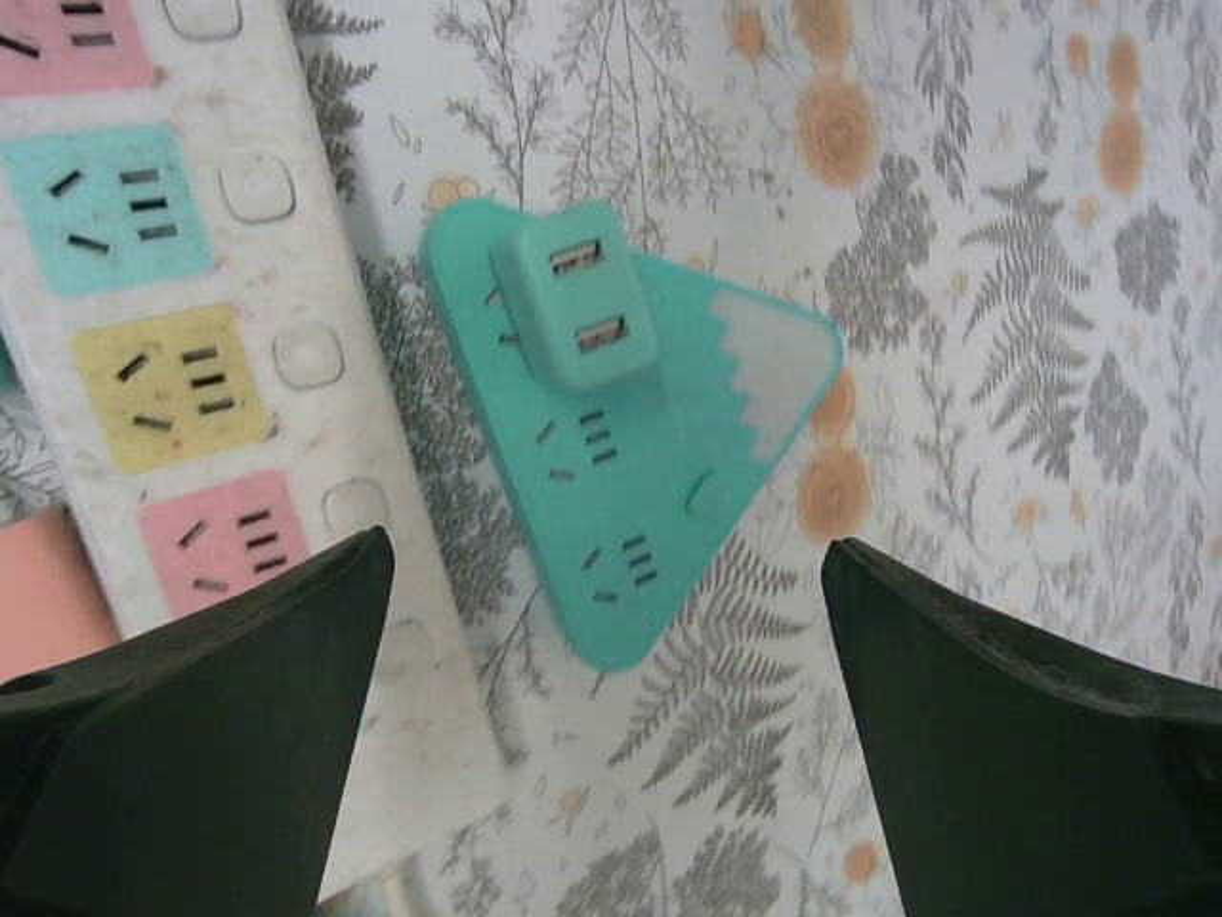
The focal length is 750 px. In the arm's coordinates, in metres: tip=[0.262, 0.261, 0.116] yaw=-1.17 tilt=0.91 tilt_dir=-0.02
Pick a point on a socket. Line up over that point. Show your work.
Socket: pixel (172, 386)
Spot straight below the gripper: (457, 495)
Error right in the picture ≈ -0.077 m
Error up in the picture ≈ 0.033 m
Picture right, in the arm's axes = (cos(yaw), sin(yaw)) = (cos(-1.17), sin(-1.17)) = (0.390, -0.921)
Picture up, in the arm's axes = (-sin(yaw), cos(yaw)) = (0.921, 0.390)
Move = error right × picture right + error up × picture up = -0.077 × (0.390, -0.921) + 0.033 × (0.921, 0.390) = (0.000, 0.084) m
Goal = tip + move = (0.262, 0.261) + (0.000, 0.084) = (0.262, 0.345) m
Length of the move = √(0.000² + 0.084²) = 0.084 m
Lined up already (within 0.02 m)? 0.084 ≥ 0.02, so no
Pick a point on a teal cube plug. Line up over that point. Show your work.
Teal cube plug: pixel (569, 287)
Spot straight below the gripper: (457, 495)
Error right in the picture ≈ 0.004 m
Error up in the picture ≈ 0.056 m
Picture right, in the arm's axes = (cos(yaw), sin(yaw)) = (cos(-1.17), sin(-1.17)) = (0.390, -0.921)
Picture up, in the arm's axes = (-sin(yaw), cos(yaw)) = (0.921, 0.390)
Move = error right × picture right + error up × picture up = 0.004 × (0.390, -0.921) + 0.056 × (0.921, 0.390) = (0.053, 0.018) m
Goal = tip + move = (0.262, 0.261) + (0.053, 0.018) = (0.315, 0.279) m
Length of the move = √(0.053² + 0.018²) = 0.056 m
Lined up already (within 0.02 m)? 0.056 ≥ 0.02, so no
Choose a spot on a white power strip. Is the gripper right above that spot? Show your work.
White power strip: pixel (188, 333)
Spot straight below the gripper: (457, 495)
Error right in the picture ≈ -0.074 m
Error up in the picture ≈ 0.046 m
Picture right, in the arm's axes = (cos(yaw), sin(yaw)) = (cos(-1.17), sin(-1.17)) = (0.390, -0.921)
Picture up, in the arm's axes = (-sin(yaw), cos(yaw)) = (0.921, 0.390)
Move = error right × picture right + error up × picture up = -0.074 × (0.390, -0.921) + 0.046 × (0.921, 0.390) = (0.014, 0.086) m
Goal = tip + move = (0.262, 0.261) + (0.014, 0.086) = (0.276, 0.347) m
Length of the move = √(0.014² + 0.086²) = 0.087 m
Lined up (within 0.02 m)? 0.087 ≥ 0.02, so no
